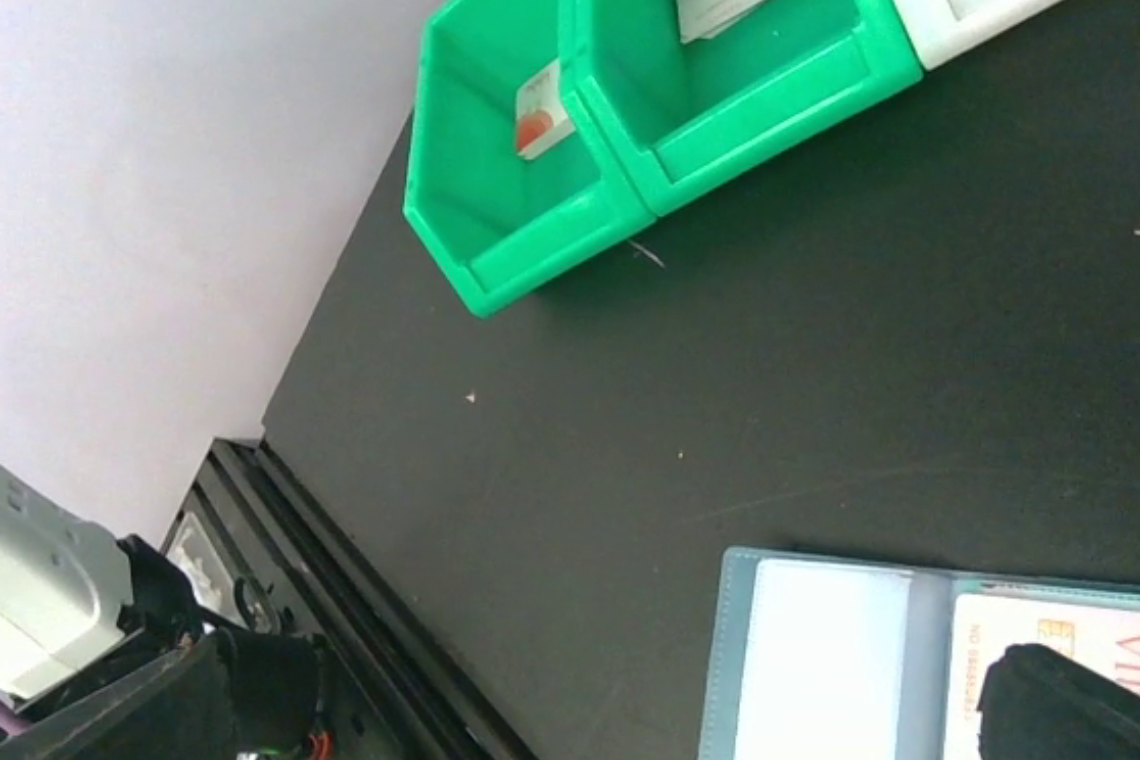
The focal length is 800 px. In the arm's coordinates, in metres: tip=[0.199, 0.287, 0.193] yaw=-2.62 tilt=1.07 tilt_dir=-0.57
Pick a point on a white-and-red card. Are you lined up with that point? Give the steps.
White-and-red card: at (1083, 632)
Spot straight below the gripper: (1034, 746)
Gap right in the picture ≈ 0.021 m
Gap up in the picture ≈ 0.027 m
Picture right, in the arm's axes = (cos(yaw), sin(yaw)) = (cos(-2.62), sin(-2.62)) = (-0.867, -0.498)
Picture up, in the arm's axes = (-sin(yaw), cos(yaw)) = (0.498, -0.867)
Move = gap right × picture right + gap up × picture up = 0.021 × (-0.867, -0.498) + 0.027 × (0.498, -0.867) = (-0.005, -0.034) m
Target = tip + move = (0.199, 0.287) + (-0.005, -0.034) = (0.194, 0.253) m
Distance to move = √((-0.005)² + (-0.034)²) = 0.034 m
Lined up (within 0.02 m)? 0.034 ≥ 0.02, so no
